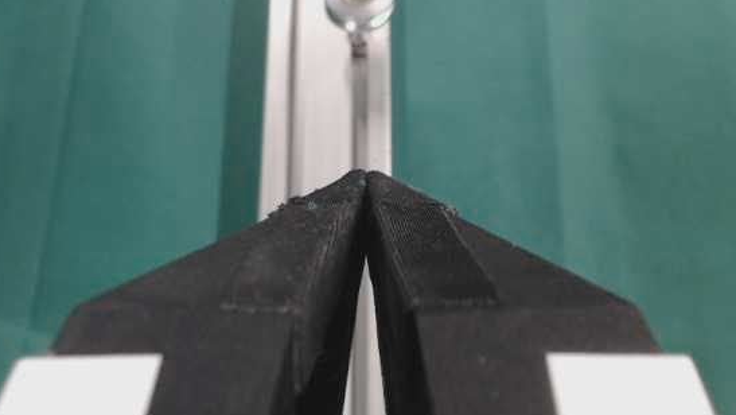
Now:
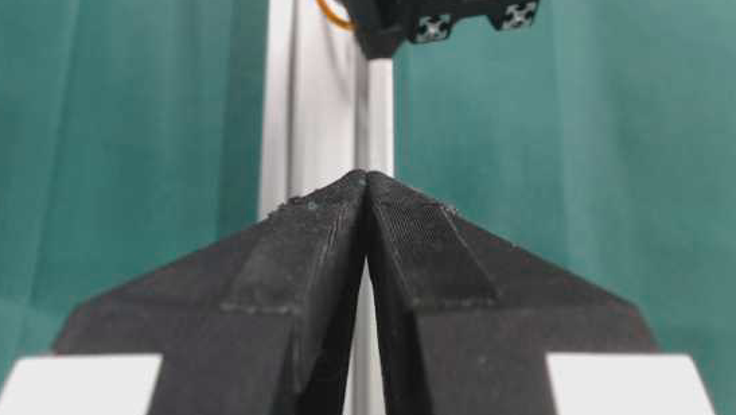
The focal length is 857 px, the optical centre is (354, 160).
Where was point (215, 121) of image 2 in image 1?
[215, 141]
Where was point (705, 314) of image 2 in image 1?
[704, 331]
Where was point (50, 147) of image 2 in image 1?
[50, 167]
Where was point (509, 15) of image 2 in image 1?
moved
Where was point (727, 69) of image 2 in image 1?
[721, 88]
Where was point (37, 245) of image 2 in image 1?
[37, 265]
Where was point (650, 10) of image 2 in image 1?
[645, 29]
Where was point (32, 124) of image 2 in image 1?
[33, 145]
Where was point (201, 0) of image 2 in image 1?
[200, 21]
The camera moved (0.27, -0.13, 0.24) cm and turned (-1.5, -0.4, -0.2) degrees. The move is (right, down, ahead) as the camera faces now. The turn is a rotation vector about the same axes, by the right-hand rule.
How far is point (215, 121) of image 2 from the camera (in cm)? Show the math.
Same point in image 1: (215, 141)
Lens distortion: small
Without the rotation = (215, 141) rotated by (1.5, 0.4, 0.2) degrees = (221, 118)
Shift in x = 221 − 215 = 6 px, too small to triangulate
Depth ≈ 41.3 cm
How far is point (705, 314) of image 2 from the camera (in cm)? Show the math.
Same point in image 1: (704, 331)
Lens distortion: small
Without the rotation = (704, 331) rotated by (1.5, 0.4, 0.2) degrees = (709, 309)
Shift in y = 309 − 314 = -5 px, too small to triangulate
Depth ≈ 37.9 cm
